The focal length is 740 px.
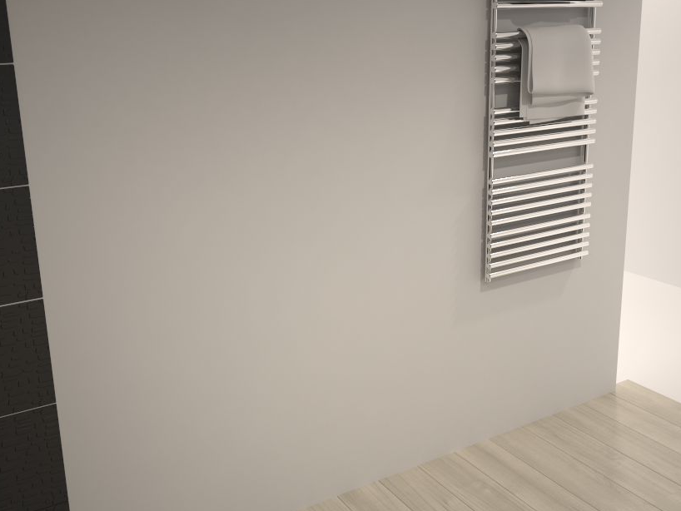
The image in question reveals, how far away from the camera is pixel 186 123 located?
1.86 metres

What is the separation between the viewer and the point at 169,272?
193cm

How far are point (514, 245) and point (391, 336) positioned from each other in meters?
0.56

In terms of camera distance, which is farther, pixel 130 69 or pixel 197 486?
pixel 197 486

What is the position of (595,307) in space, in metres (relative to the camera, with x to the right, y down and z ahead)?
(0.98, 0.20, 2.89)

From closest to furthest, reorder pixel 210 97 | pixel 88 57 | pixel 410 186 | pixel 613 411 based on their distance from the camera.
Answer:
pixel 88 57, pixel 210 97, pixel 410 186, pixel 613 411

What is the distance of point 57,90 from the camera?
1.68m

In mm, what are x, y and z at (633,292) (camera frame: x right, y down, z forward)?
(1618, 201, 4165)

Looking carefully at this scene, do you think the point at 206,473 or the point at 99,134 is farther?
the point at 206,473

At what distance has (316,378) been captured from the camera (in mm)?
2270

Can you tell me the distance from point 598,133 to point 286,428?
4.94ft

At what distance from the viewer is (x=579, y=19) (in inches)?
98.0

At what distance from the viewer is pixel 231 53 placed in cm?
188

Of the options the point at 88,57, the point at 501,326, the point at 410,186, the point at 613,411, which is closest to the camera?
the point at 88,57

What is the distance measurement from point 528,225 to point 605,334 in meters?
0.70

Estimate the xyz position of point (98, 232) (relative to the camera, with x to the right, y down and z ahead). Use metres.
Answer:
(-0.60, -0.06, 1.81)

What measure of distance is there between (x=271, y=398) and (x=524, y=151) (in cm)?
114

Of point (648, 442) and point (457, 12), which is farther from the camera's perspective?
point (648, 442)

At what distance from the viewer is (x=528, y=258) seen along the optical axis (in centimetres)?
257

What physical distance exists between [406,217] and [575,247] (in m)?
0.74

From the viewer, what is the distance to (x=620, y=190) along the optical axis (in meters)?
2.80

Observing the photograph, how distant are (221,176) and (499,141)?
0.94 metres

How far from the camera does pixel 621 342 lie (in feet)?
11.6
